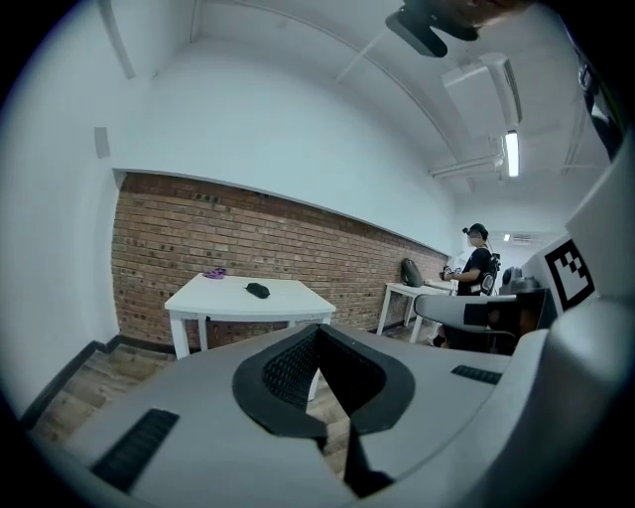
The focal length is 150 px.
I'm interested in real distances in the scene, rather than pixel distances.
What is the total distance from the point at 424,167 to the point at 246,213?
2900 millimetres

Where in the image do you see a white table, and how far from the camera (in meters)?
(278, 304), 0.739 meters

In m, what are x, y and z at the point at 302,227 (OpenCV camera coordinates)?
(-0.123, -0.230, 1.319)

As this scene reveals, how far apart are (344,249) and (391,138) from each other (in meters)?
1.72

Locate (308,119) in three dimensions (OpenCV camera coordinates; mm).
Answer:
(-72, -1232, 1101)

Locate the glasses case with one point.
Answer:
[259, 291]

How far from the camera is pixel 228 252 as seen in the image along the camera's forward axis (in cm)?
105.6

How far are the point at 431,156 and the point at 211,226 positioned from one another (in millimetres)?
3614

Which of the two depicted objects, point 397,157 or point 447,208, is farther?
point 447,208

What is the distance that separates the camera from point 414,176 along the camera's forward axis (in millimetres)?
1906

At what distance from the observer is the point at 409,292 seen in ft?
5.31

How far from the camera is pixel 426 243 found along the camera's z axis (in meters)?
2.13

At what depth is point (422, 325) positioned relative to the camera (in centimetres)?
220.0

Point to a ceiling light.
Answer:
(511,153)

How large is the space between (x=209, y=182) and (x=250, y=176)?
346 millimetres

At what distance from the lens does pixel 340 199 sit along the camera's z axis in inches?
51.62

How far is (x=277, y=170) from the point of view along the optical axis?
103.9cm

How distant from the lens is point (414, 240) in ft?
6.50

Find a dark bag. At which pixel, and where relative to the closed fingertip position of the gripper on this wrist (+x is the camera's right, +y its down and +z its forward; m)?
(411, 272), offset (1.340, 0.215, 1.786)

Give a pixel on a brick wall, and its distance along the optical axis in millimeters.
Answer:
(179, 233), 875 millimeters

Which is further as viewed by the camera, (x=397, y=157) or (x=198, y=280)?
(x=397, y=157)

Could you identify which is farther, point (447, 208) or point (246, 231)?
point (447, 208)
